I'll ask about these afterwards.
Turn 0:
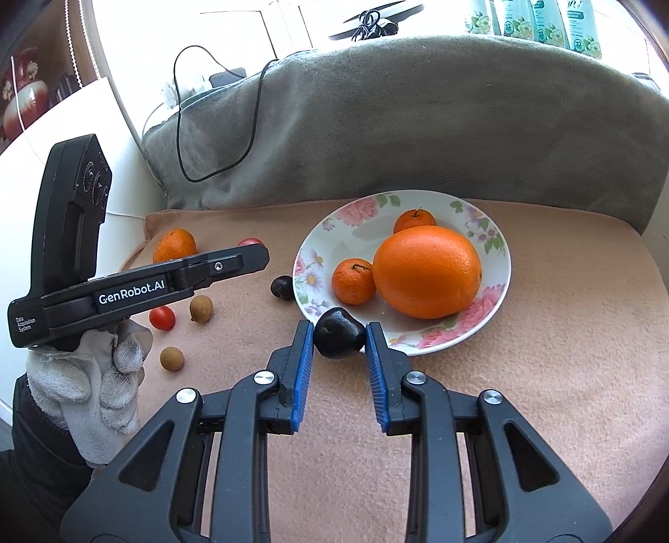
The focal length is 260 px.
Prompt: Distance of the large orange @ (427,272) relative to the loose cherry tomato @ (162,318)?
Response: About 27.7 centimeters

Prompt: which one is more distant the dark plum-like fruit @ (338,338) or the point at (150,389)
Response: The point at (150,389)

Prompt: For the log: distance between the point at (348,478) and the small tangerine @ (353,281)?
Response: About 14.0 centimeters

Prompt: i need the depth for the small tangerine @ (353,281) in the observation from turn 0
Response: About 19.1 centimeters

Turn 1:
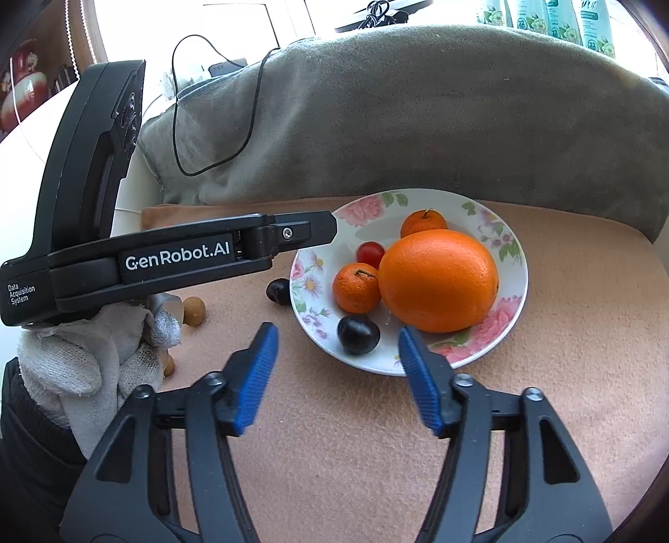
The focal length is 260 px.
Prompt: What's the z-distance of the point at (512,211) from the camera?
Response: About 20.8 centimeters

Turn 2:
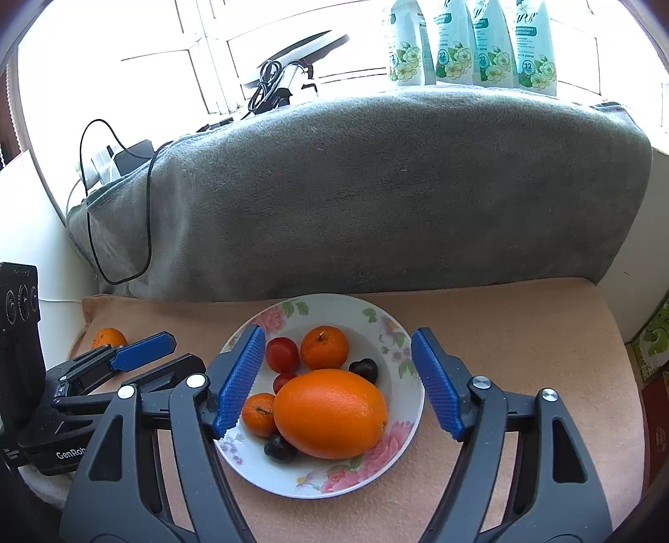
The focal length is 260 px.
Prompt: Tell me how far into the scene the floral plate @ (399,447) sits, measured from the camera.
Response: About 13.0 centimeters

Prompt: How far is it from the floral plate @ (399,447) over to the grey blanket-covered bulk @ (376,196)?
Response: About 17.1 centimeters

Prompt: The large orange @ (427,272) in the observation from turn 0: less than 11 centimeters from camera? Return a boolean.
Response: False

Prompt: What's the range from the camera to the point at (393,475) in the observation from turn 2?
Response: About 13.5 centimeters

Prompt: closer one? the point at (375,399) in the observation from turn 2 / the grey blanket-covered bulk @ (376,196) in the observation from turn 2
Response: The point at (375,399) in the observation from turn 2

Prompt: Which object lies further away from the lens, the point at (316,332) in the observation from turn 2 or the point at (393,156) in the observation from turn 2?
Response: The point at (316,332) in the observation from turn 2

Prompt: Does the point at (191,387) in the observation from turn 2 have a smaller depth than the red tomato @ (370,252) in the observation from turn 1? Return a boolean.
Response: True

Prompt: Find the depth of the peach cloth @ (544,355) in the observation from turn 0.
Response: About 13.0 centimeters

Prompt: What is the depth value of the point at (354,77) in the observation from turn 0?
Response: About 18.8 centimeters

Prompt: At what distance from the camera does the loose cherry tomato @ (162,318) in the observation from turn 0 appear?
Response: About 24.3 centimeters

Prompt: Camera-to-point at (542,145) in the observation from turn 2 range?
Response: About 12.1 centimeters

